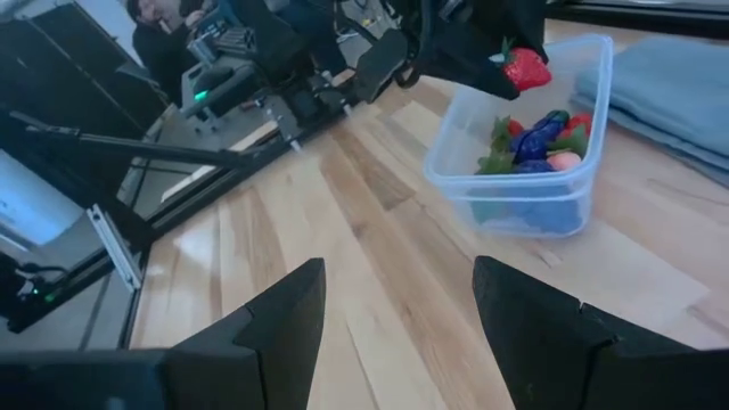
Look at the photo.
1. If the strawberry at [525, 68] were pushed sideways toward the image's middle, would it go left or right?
Left.
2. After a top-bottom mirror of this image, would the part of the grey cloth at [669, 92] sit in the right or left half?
Right.
